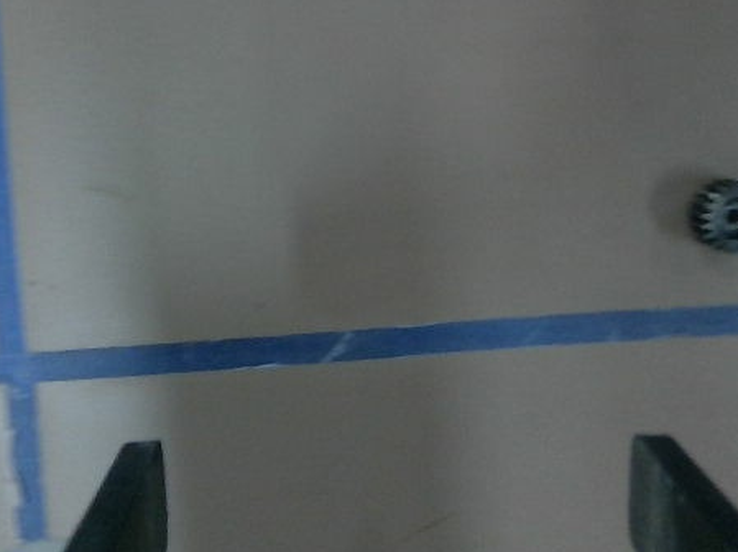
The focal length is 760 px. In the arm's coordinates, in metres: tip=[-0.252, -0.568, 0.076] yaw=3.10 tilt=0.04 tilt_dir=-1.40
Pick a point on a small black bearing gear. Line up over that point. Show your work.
Small black bearing gear: at (732, 214)
Where the gripper would land: (376, 342)
Gap right in the picture ≈ 0.109 m
Gap up in the picture ≈ 0.040 m
Picture right, in the arm's axes = (cos(yaw), sin(yaw)) = (cos(3.10), sin(3.10)) = (-0.999, 0.042)
Picture up, in the arm's axes = (-sin(yaw), cos(yaw)) = (-0.042, -0.999)
Move = gap right × picture right + gap up × picture up = 0.109 × (-0.999, 0.042) + 0.040 × (-0.042, -0.999) = (-0.111, -0.035) m
Goal = tip + move = (-0.252, -0.568) + (-0.111, -0.035) = (-0.363, -0.603) m
Length of the move = √((-0.111)² + (-0.035)²) = 0.116 m
Lined up before moving (within 0.02 m)? 0.116 ≥ 0.02, so no
